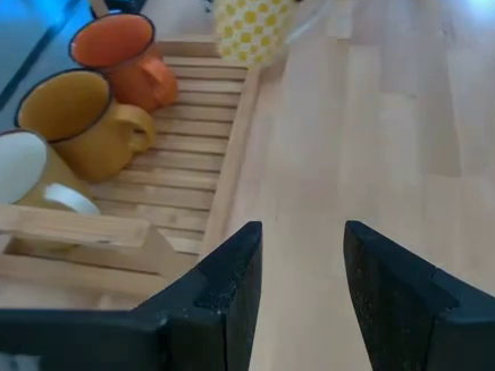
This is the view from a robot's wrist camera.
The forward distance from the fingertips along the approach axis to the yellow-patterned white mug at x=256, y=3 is 10.4 inches.
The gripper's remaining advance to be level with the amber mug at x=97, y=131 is 11.8 inches.
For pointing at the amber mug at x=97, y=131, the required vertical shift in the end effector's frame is down.
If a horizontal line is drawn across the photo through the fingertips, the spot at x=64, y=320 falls below it.
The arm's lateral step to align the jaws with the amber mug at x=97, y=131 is 7.9 inches to the left.
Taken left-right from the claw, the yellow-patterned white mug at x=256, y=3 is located 0.9 inches to the left.
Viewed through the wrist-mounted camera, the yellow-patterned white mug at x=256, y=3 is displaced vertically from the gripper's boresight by 3.3 inches up.
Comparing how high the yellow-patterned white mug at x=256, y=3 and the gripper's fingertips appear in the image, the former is higher.
